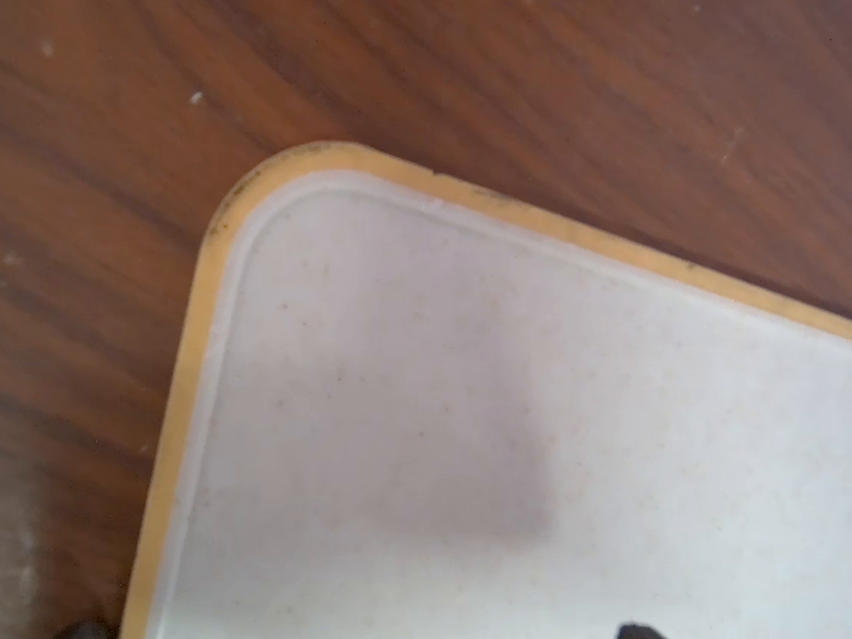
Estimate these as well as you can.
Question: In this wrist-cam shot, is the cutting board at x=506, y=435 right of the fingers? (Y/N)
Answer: Y

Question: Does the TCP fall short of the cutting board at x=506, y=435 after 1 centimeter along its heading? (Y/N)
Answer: Y

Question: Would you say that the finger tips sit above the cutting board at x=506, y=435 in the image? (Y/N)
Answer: N

